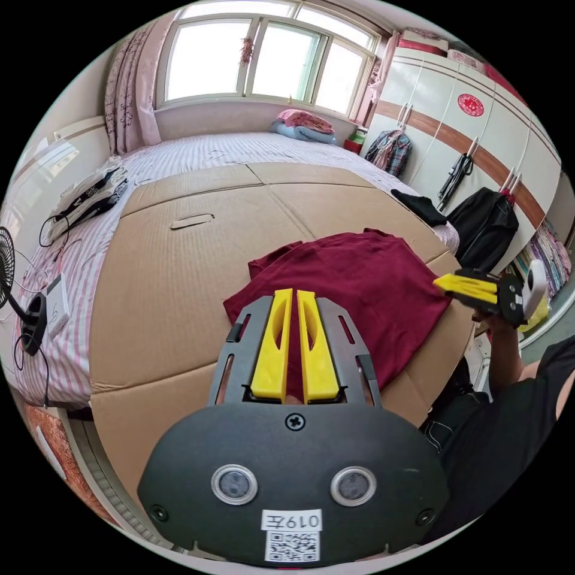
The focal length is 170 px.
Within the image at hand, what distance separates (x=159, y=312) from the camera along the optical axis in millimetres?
309

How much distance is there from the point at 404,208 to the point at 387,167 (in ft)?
7.175

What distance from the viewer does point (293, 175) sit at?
834 millimetres

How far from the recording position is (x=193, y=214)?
515mm

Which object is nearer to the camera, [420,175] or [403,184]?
[403,184]

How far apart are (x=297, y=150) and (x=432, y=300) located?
6.104 feet

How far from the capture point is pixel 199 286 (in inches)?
14.33

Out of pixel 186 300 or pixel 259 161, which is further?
pixel 259 161

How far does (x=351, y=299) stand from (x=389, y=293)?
0.451 feet

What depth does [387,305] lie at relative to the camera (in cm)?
39.9

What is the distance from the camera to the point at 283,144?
148.8 centimetres

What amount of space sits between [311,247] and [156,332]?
1.425 feet

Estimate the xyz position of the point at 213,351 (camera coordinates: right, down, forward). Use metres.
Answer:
(-0.146, 0.113, 0.292)

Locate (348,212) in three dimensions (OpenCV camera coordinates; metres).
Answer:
(0.263, -0.354, 0.678)

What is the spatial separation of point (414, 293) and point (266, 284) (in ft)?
1.460

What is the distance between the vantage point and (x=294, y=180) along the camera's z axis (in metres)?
0.793

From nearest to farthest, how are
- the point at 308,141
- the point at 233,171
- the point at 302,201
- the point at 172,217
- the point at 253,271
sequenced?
the point at 253,271
the point at 172,217
the point at 302,201
the point at 233,171
the point at 308,141

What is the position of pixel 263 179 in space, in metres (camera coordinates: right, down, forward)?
(-0.135, -0.571, 0.743)

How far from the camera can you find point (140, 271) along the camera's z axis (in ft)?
1.169

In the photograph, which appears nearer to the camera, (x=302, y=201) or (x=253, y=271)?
(x=253, y=271)

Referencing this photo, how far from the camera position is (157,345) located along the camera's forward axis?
0.892 ft

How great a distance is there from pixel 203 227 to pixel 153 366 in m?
0.422

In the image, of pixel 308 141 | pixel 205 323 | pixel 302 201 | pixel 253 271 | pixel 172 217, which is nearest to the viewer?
pixel 205 323
